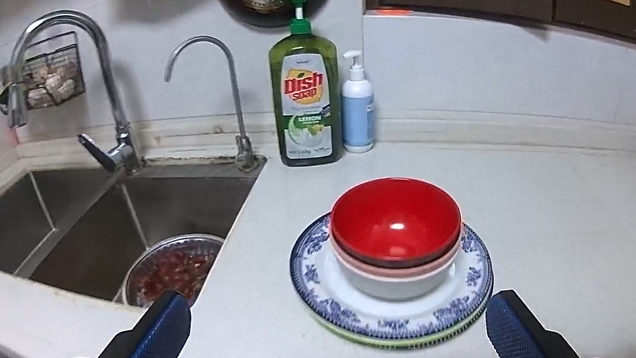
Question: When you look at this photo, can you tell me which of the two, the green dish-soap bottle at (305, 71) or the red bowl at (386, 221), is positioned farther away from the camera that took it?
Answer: I'd go with the green dish-soap bottle.

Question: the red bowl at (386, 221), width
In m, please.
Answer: Around 0.123m, I'd say.

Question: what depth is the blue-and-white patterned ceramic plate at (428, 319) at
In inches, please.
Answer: The depth is 12.2in.

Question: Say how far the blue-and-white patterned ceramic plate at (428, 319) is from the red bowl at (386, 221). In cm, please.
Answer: My estimate is 11.5cm.

